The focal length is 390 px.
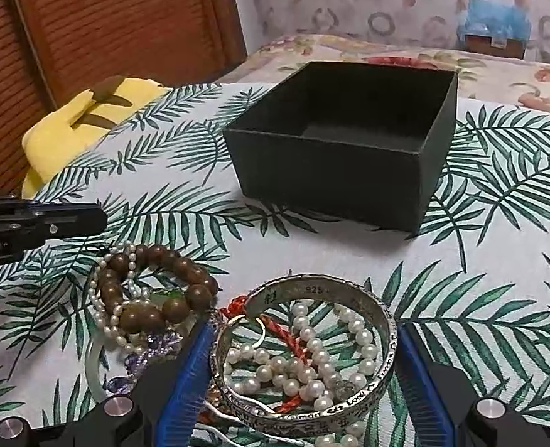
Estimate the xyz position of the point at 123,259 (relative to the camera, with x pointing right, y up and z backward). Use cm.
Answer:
(-9.7, -2.2, -23.2)

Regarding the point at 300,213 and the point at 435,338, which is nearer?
the point at 435,338

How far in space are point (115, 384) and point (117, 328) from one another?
0.100 ft

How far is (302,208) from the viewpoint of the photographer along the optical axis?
254 mm

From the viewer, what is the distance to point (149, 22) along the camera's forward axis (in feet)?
3.453

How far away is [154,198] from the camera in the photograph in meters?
0.309

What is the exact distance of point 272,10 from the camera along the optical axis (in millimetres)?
2117

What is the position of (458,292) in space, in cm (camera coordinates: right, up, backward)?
(9.4, -3.5, -18.1)

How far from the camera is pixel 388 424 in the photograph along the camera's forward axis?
141mm

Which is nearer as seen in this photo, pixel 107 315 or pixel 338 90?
pixel 107 315

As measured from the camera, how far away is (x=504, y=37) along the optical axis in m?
1.472

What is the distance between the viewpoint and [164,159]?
1.168ft

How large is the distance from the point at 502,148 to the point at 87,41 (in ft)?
3.359

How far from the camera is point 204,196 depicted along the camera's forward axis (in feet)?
0.965

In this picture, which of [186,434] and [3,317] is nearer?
[186,434]

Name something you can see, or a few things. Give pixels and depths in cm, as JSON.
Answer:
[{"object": "pearls", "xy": [299, 363], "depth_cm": 16.2}]

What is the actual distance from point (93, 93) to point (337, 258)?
2.320 feet

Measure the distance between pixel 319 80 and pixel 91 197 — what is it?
0.234 m
